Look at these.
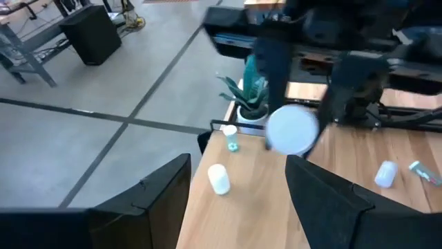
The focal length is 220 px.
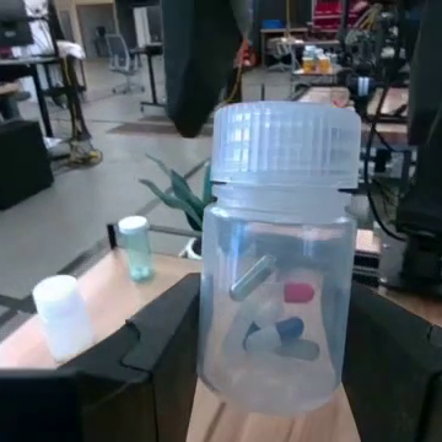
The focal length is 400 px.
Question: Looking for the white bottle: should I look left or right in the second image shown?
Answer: left

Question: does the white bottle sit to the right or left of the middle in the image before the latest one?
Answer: right

